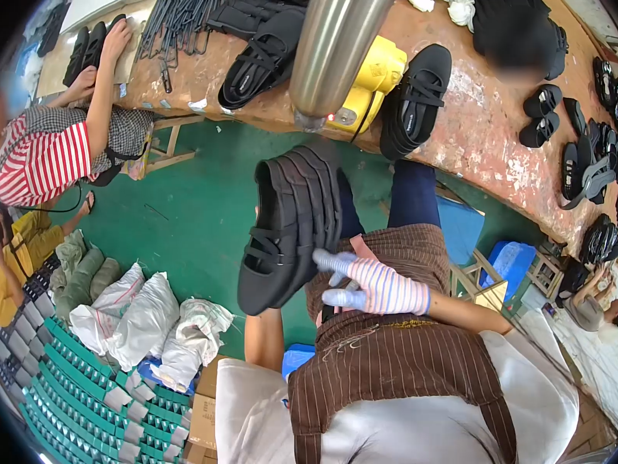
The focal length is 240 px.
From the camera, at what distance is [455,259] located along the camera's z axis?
79.7 cm

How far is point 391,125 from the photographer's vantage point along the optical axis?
1.451ft

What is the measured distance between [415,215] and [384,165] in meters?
0.710

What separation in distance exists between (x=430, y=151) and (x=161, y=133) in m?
1.356

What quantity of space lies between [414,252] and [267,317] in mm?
332

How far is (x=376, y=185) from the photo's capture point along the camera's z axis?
1275 mm

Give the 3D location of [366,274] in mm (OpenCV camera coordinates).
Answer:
(73, 55, 292)

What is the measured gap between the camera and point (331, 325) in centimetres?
38.7

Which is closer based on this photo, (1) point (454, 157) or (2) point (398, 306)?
(2) point (398, 306)

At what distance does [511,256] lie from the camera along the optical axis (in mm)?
1376

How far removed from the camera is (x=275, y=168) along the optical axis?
12.33 inches

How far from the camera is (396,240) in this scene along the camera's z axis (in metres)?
0.529

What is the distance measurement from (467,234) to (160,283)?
6.289ft

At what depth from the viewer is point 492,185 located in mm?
543

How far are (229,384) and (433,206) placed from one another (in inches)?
25.01

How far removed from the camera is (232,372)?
0.290m

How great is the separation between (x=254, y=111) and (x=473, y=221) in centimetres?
85.2

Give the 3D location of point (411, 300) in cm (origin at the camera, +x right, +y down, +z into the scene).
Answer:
(12.9, 8.8, 27.2)

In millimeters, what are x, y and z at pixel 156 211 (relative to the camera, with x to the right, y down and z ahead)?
(-1019, -138, 1336)
